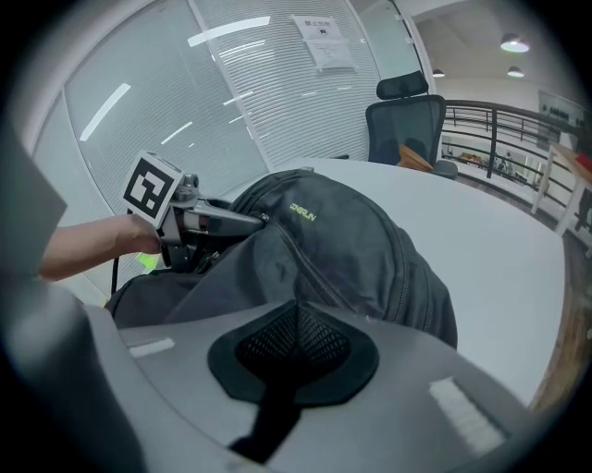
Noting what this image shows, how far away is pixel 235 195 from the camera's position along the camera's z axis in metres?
0.651

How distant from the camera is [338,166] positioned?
1.298ft

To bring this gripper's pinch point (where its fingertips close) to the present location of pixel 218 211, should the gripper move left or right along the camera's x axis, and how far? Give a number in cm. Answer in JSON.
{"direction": "left", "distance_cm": 9.6}

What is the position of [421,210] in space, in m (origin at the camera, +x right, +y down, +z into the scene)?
(0.164, -0.031, 0.149)

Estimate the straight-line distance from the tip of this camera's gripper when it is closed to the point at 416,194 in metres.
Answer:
0.232

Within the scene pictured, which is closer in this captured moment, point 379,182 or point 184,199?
point 184,199

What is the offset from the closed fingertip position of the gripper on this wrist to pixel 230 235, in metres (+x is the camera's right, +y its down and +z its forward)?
(-0.083, -0.051, 0.071)

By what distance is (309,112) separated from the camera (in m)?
0.696

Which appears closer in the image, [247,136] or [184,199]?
[184,199]

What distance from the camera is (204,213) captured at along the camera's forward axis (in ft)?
0.498

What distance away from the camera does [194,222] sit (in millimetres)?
151

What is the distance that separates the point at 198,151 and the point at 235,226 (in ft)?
2.582

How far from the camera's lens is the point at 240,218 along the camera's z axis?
175mm

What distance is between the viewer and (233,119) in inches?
23.49

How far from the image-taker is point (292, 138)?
751 millimetres

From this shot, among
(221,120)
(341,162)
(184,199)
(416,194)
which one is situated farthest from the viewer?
(221,120)

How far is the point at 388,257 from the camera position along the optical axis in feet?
0.421

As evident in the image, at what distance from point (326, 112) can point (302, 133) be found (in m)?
0.229

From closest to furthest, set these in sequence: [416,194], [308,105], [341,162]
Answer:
1. [416,194]
2. [341,162]
3. [308,105]

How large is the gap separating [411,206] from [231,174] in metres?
0.859

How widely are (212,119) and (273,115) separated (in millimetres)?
340

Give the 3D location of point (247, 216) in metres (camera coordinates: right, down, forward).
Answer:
(-0.069, -0.024, 0.185)

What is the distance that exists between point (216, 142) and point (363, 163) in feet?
2.478

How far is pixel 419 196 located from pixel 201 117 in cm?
97.4

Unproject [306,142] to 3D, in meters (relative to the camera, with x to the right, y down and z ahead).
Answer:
(0.055, -0.574, 0.788)

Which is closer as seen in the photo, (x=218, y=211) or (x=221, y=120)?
(x=218, y=211)
